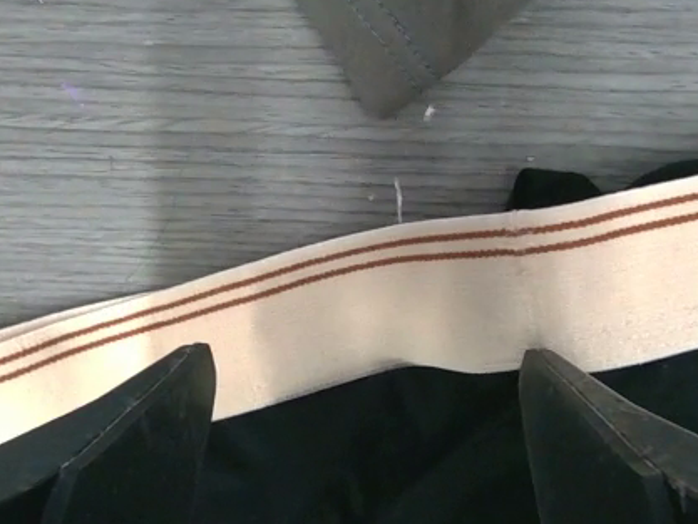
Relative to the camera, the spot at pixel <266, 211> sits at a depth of 17.7 cm.
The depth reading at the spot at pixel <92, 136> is 17.6 cm.
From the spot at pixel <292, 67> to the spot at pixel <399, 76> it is 2.6 cm.
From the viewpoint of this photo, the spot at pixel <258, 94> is 17.4 cm away.
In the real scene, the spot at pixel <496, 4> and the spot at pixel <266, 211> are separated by 7.1 cm, point to point.
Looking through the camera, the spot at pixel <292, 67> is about 17.3 cm away.
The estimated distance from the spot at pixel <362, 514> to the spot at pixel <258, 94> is 10.5 cm.
